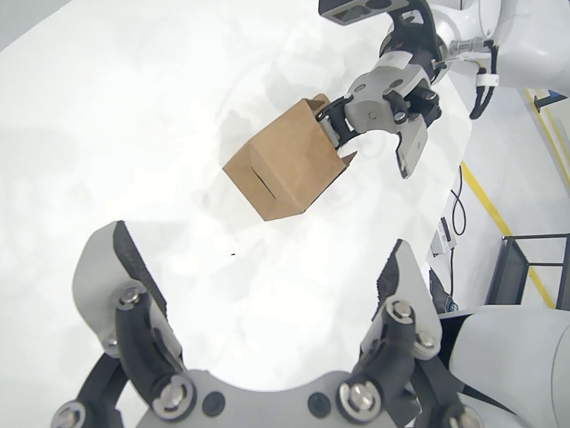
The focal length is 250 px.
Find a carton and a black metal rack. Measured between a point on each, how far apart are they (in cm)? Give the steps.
Carton: at (284, 171), depth ≈ 23.4 cm
Black metal rack: at (538, 263), depth ≈ 180.1 cm
Gap across the image ≈ 212.0 cm
Depth gap = 180.1 − 23.4 = 156.7 cm
Distance = √(gap across the image² + depth gap²) = √(212.0² + 156.7²) = 263.6 cm
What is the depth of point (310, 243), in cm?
33.2
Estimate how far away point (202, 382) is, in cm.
6.1
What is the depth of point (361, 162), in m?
0.39
